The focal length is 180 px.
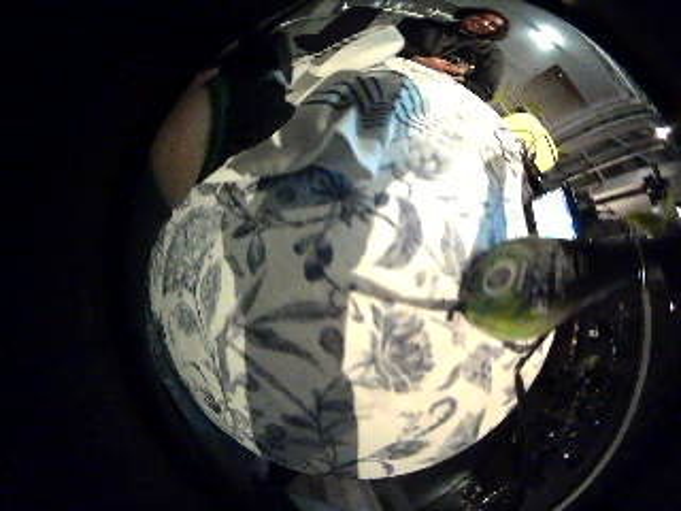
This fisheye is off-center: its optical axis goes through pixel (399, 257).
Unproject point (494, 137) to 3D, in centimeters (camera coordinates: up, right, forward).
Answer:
(27.7, 22.0, 29.8)

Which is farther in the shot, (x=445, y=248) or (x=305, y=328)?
(x=445, y=248)

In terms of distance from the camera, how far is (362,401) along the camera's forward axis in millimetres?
117

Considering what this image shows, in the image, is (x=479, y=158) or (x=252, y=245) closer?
(x=252, y=245)

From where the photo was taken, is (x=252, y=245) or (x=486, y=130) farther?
(x=486, y=130)

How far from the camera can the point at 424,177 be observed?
18.7 centimetres

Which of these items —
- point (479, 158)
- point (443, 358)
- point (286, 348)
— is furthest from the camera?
point (479, 158)

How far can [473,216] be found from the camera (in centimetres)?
20.2

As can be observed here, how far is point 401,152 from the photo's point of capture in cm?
18.4

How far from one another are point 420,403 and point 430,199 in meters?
0.217

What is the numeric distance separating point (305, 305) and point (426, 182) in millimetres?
175

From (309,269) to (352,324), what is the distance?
5.6cm

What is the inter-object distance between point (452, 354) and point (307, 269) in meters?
0.157

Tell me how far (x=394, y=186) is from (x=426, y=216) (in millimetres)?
45

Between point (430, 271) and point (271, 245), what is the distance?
0.144 meters

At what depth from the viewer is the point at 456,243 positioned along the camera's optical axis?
0.598 ft

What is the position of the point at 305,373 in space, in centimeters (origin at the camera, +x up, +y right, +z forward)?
(-9.4, -7.6, 10.7)

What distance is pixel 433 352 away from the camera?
149 millimetres

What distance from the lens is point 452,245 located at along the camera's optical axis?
0.590 feet

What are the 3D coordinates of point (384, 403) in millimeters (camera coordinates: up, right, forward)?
(-134, -14, 123)

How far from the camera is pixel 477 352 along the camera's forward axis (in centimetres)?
16.4

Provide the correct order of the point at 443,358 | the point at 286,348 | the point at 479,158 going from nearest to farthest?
the point at 286,348 < the point at 443,358 < the point at 479,158

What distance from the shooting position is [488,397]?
0.520 feet
